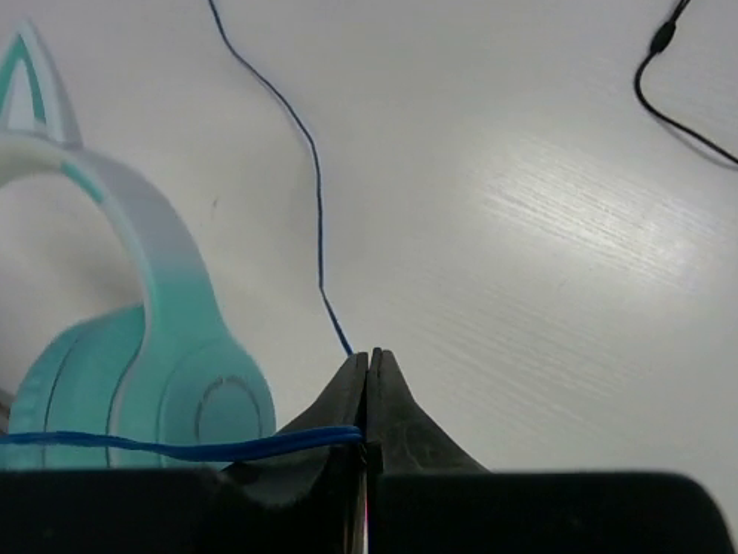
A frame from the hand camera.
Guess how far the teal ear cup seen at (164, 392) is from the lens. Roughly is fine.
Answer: 18 centimetres
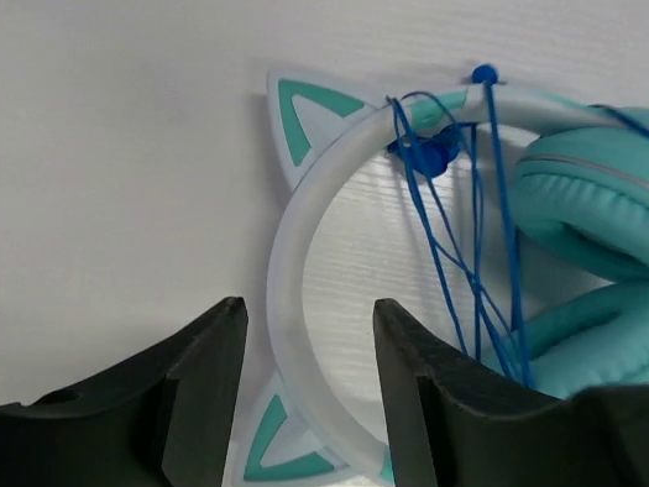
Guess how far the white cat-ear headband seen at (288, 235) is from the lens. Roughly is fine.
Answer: 21 centimetres
